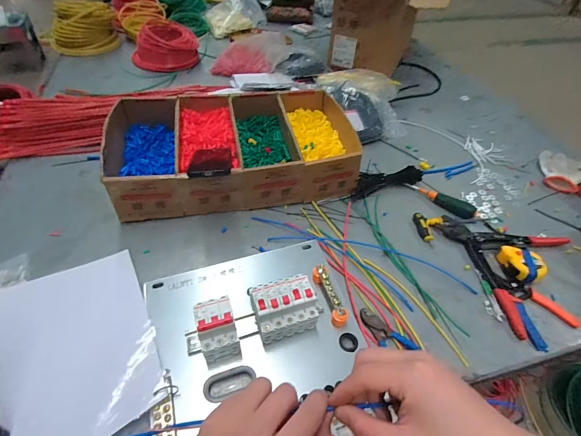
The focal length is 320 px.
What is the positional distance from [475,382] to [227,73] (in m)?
1.175

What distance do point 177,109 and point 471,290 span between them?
2.463 ft

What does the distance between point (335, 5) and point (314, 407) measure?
1254mm

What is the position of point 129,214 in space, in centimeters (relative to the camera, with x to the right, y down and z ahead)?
(-32.1, -0.7, 64.7)

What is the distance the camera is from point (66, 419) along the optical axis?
0.425 meters

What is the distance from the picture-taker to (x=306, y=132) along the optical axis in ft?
2.729

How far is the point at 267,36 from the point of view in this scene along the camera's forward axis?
115.2 cm

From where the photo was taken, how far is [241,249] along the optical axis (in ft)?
2.119

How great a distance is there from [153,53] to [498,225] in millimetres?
1233

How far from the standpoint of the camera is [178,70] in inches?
48.85

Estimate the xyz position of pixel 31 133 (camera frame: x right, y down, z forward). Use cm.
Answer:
(-69.4, -22.7, 86.9)

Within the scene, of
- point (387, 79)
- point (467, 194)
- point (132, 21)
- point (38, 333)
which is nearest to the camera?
point (38, 333)

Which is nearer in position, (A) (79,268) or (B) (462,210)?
(A) (79,268)

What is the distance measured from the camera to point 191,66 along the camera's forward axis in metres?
1.266

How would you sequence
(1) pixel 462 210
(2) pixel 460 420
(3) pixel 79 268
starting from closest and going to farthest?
1. (2) pixel 460 420
2. (3) pixel 79 268
3. (1) pixel 462 210

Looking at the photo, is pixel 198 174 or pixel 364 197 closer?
pixel 198 174

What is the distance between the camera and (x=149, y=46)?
3.857 feet

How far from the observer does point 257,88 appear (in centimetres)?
105.2

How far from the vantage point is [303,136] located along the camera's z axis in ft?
2.677

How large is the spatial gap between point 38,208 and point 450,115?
3.908 ft

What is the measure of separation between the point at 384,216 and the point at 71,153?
2.671ft

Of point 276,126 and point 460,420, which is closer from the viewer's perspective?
point 460,420

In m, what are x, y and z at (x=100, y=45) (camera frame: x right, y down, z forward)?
(-0.766, -0.697, 1.307)
